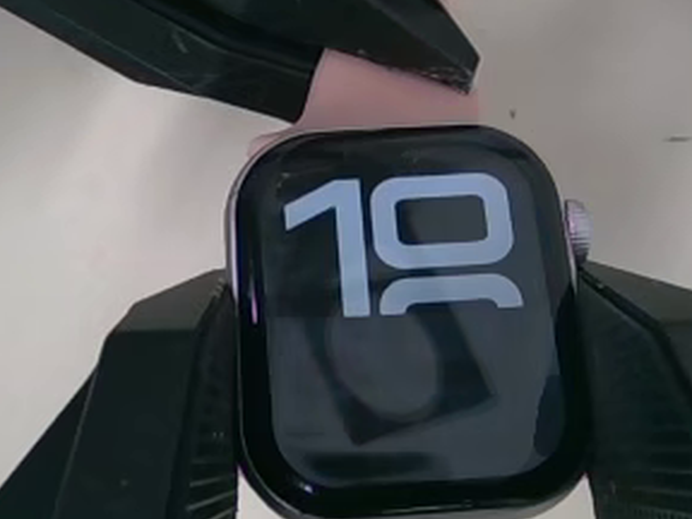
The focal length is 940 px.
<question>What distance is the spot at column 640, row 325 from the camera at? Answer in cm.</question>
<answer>8.1 cm</answer>
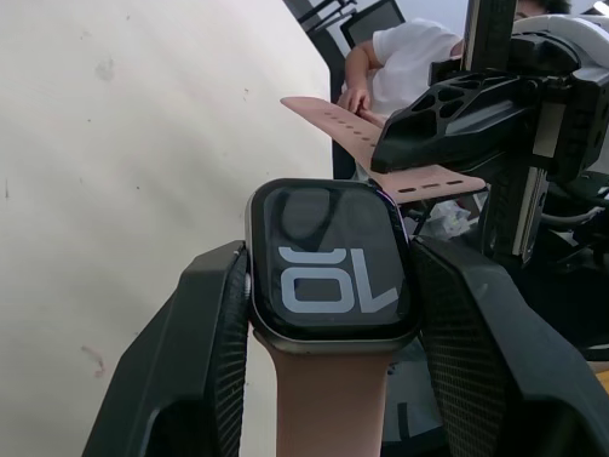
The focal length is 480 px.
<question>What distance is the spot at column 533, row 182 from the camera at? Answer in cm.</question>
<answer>17.5 cm</answer>
